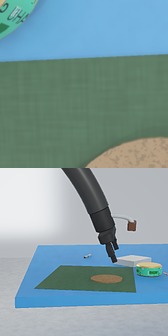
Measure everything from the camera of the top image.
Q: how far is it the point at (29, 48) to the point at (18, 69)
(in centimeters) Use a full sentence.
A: From the point at (29, 48) to the point at (18, 69) it is 1.2 centimeters.
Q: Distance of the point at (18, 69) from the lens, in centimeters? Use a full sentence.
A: The camera sees the point at (18, 69) at a depth of 16.4 centimeters.
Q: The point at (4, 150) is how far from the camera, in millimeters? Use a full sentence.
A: The distance from the camera to the point at (4, 150) is 166 millimeters.
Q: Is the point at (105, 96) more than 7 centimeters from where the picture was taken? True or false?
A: true
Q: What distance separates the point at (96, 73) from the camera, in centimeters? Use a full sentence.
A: The distance from the camera to the point at (96, 73) is 15.7 centimeters.
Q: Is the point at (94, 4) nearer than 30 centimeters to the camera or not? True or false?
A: true
